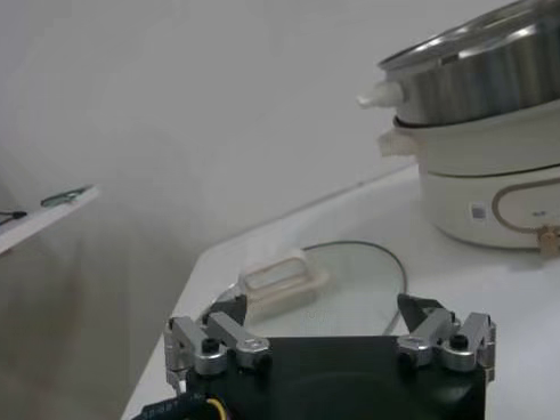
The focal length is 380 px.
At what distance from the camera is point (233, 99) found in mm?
720

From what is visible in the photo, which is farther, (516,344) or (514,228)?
(514,228)

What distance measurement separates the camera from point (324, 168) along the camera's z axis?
0.755m

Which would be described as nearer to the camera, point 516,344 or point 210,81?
point 516,344

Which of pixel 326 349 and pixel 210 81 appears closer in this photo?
pixel 326 349

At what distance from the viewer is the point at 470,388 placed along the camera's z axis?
132 millimetres

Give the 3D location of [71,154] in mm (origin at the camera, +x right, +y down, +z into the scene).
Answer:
(-409, -109, 761)

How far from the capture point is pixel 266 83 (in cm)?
70.9

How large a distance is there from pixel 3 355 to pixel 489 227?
1.059 metres

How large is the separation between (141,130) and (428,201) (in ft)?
1.814

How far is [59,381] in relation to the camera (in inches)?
36.45

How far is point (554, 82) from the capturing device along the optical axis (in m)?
0.282

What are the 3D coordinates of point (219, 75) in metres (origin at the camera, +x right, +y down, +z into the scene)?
(-0.112, -0.249, 0.708)

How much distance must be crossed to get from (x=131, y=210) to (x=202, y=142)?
0.687ft

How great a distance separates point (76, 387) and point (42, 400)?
96mm

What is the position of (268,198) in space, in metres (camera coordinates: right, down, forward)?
(-0.022, -0.024, 0.777)

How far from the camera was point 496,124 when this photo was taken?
31.6cm

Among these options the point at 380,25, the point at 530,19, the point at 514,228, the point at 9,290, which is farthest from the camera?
the point at 9,290

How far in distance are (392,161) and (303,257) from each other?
39.9 cm

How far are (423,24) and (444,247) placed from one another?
451mm

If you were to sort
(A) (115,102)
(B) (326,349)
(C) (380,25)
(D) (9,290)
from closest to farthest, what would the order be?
(B) (326,349) < (C) (380,25) < (A) (115,102) < (D) (9,290)

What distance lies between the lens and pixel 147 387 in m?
0.435

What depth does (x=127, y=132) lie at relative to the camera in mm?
745
